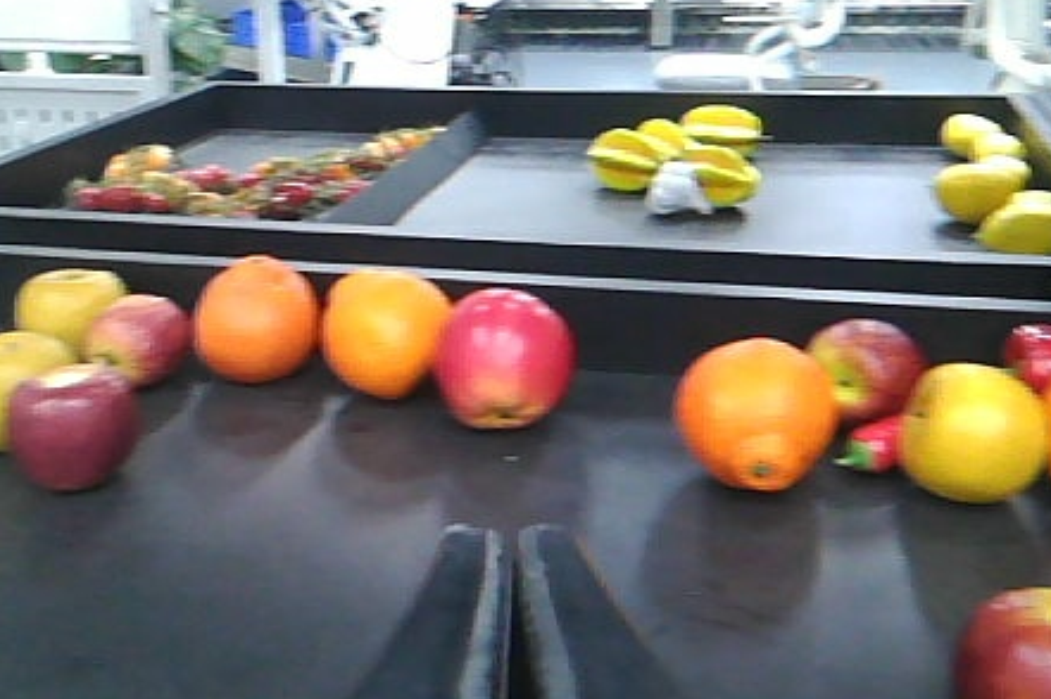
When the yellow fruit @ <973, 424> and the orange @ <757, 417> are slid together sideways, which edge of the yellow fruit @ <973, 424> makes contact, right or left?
left
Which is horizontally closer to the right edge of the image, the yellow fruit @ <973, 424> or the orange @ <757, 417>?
the yellow fruit
